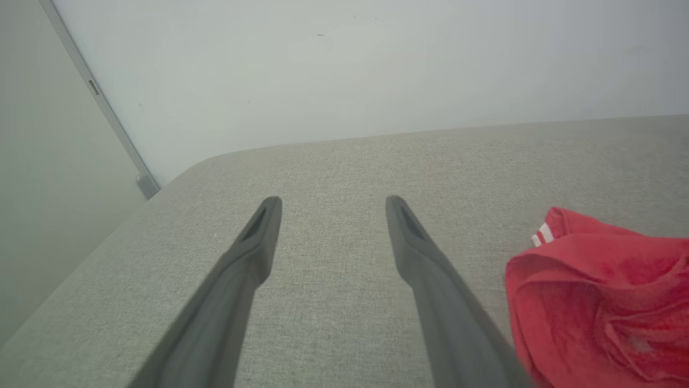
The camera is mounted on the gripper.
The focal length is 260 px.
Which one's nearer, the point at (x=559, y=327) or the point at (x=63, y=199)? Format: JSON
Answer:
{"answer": "point at (x=559, y=327)"}
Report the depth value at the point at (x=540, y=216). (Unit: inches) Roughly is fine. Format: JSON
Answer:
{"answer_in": 9}
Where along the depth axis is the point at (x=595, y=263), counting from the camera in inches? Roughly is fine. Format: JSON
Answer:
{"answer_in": 6}
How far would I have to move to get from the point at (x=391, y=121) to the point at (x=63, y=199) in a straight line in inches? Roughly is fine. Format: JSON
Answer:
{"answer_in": 32}
